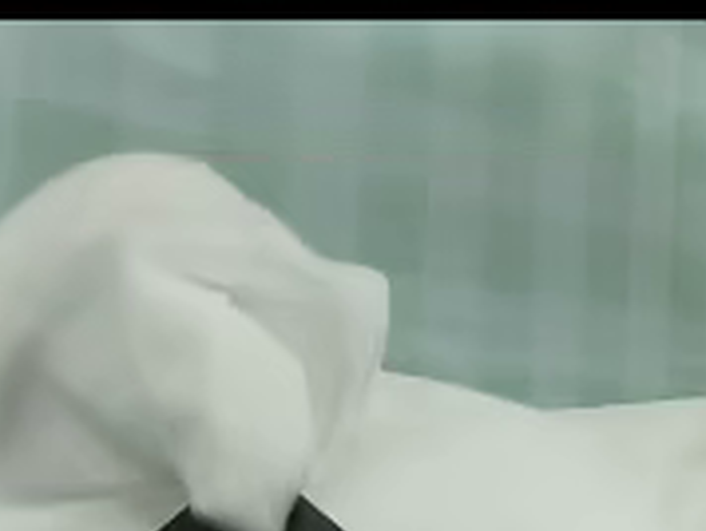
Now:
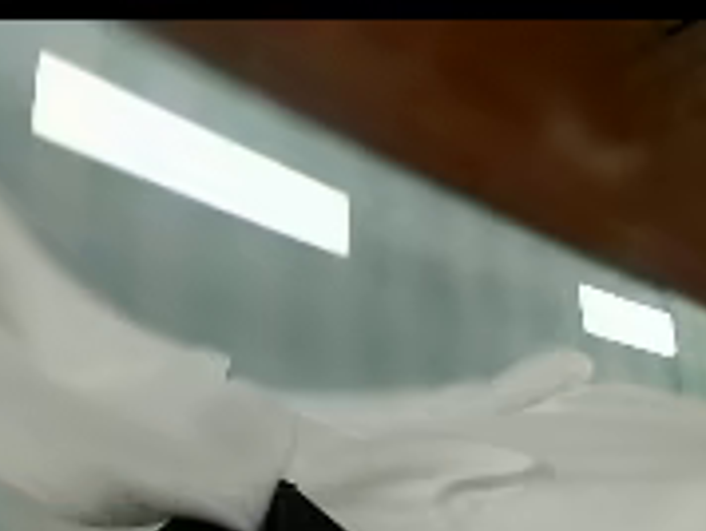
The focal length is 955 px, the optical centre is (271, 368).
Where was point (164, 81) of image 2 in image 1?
out of view
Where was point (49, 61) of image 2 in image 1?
out of view
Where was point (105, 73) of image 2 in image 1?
out of view
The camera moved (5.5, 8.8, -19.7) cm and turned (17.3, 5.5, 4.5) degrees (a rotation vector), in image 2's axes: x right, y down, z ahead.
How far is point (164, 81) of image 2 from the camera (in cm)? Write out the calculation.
Match in image 1: out of view, so can't triangulate
Depth by eye ≈ 65.4 cm
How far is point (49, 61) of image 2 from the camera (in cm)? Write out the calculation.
Match in image 1: out of view, so can't triangulate
Depth by eye ≈ 60.2 cm
